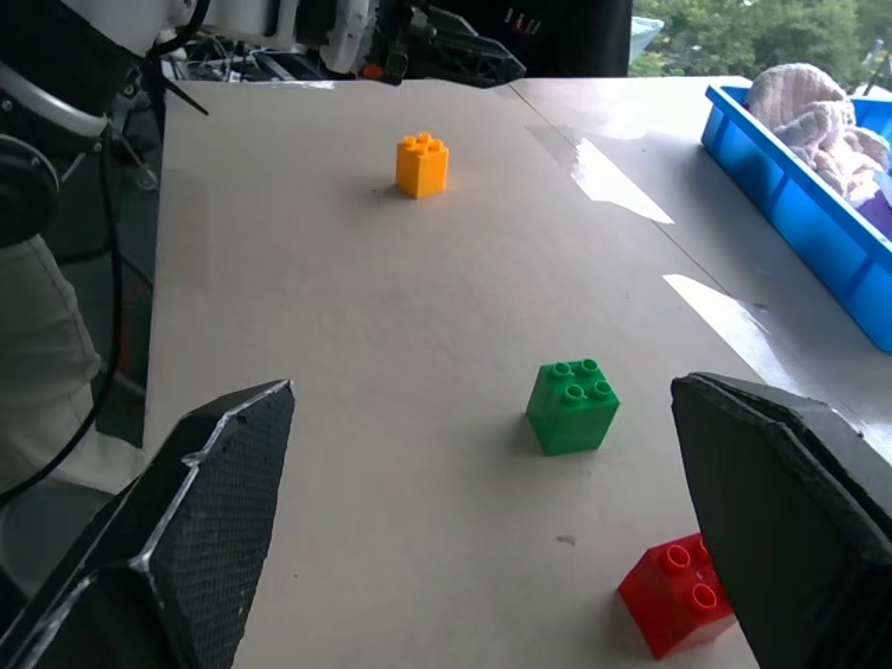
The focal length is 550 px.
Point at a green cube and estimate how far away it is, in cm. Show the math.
Position in the image: (570, 406)
Edges: (565, 362), (579, 450)
Size in the image = √((579 - 565)² + (450 - 362)²) = 89 px
Real size ≈ 4.4 cm
Distance = focal length · real size / size in the image = 550 · 4.4 / 89 = 27.2 cm
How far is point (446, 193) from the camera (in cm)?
43.6
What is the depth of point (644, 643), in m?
0.208
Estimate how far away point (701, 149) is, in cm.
55.4
